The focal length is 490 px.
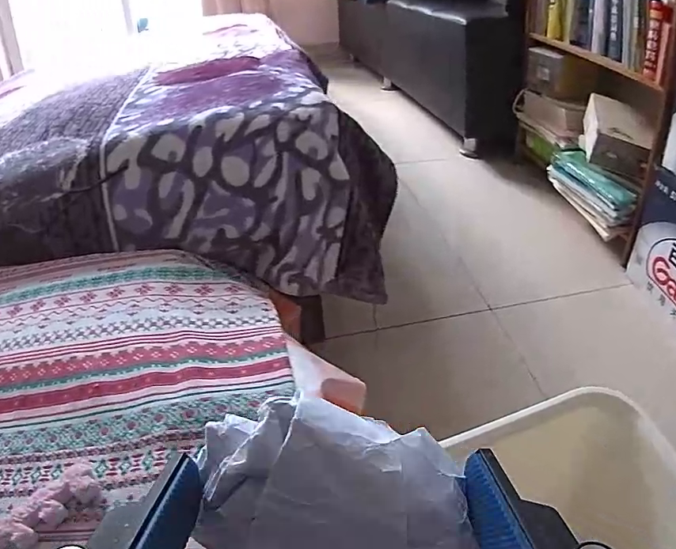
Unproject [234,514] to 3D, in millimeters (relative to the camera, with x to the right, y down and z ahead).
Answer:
(-23, 53, 97)

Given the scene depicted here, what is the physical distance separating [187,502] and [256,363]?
260 mm

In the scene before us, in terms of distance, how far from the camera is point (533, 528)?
75 mm

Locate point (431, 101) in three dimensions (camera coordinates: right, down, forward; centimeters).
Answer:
(27.5, -52.2, 138.0)

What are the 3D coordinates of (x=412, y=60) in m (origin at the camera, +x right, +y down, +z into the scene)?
(0.233, -0.680, 1.424)

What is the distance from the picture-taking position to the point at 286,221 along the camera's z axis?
52.5 cm

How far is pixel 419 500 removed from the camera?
95 millimetres

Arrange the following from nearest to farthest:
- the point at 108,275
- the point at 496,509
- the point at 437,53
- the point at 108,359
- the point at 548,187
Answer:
the point at 496,509 < the point at 108,359 < the point at 108,275 < the point at 548,187 < the point at 437,53

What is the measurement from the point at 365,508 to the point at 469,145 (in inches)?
50.51

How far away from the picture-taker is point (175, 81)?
0.705m

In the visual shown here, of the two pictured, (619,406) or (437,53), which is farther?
(437,53)

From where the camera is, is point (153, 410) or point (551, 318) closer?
point (153, 410)

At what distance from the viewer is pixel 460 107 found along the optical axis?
3.899 ft

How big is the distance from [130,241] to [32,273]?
4.75 inches

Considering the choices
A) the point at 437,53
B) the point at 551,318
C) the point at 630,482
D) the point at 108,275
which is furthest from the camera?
the point at 437,53

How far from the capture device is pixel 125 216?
0.519m

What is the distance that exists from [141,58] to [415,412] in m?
0.960

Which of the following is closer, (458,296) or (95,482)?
(95,482)

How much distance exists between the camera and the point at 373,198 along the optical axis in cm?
60.2

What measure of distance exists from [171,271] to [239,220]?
4.23 inches

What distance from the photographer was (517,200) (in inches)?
42.19

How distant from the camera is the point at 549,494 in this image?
1.117 feet

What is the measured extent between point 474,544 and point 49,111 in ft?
2.843
